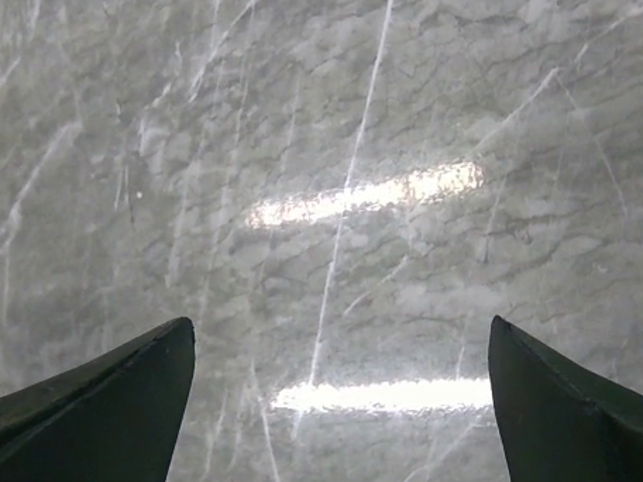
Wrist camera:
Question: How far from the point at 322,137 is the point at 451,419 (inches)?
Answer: 6.1 inches

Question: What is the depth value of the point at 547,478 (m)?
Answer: 0.099 meters

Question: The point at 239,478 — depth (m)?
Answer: 0.319 meters

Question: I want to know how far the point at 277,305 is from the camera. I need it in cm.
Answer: 30.3 centimeters

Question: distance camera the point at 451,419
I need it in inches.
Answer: 10.1 inches

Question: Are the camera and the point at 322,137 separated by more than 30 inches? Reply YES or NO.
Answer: NO

